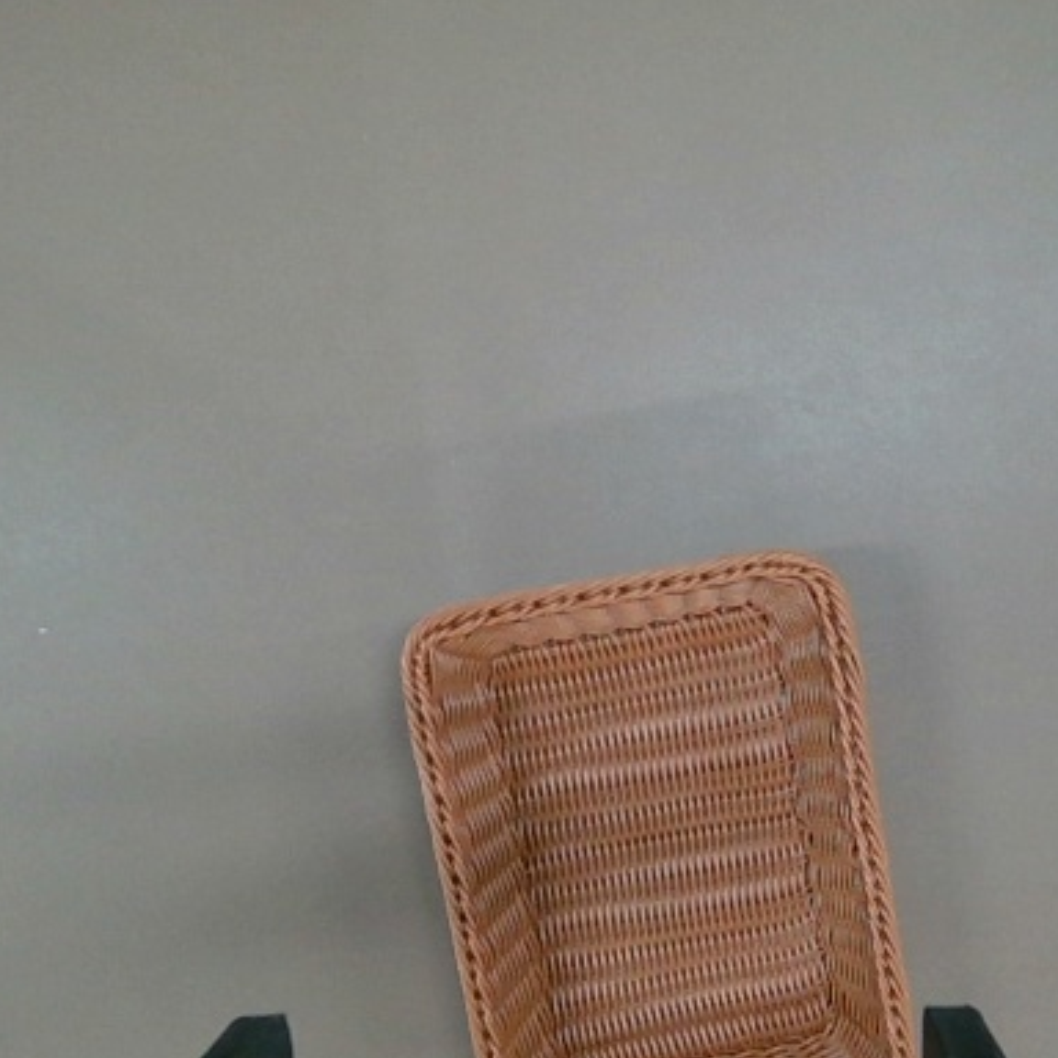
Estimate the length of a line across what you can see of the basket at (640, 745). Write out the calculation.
Physical span ≈ 24.3 cm
Edge pixels: (449, 907), (881, 834)
Apparent span = √((881 − 449)² + (907 − 834)²) = 438 px
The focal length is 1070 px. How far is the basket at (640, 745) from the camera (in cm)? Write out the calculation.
Distance = focal length × physical span ÷ apparent span = 1070 × 24.3 ÷ 438 = 59.4 cm
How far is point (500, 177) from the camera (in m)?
0.610
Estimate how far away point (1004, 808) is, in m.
0.645
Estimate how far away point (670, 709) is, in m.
0.636
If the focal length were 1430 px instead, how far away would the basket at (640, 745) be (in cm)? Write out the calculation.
Distance = focal length × physical span ÷ apparent span = 1430 × 24.3 ÷ 438 = 79.3 cm
